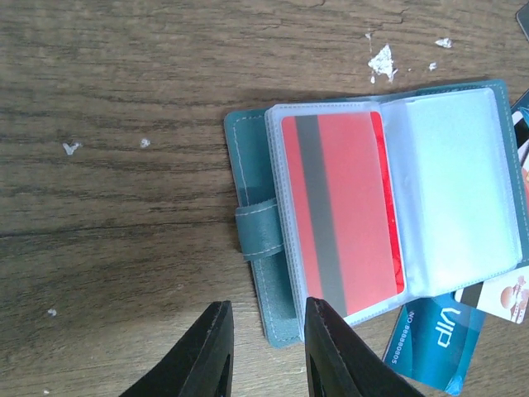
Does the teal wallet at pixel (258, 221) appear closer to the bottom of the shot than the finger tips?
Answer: No
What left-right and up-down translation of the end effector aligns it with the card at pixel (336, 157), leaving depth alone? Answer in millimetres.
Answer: 28 millimetres right and 31 millimetres up
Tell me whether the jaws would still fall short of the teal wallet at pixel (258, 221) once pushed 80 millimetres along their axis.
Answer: No
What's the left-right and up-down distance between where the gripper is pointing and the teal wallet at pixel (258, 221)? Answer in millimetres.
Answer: 4 millimetres left and 11 millimetres up
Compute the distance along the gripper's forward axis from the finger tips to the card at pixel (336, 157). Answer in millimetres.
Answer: About 60 millimetres
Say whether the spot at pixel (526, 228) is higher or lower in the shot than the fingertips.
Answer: Higher
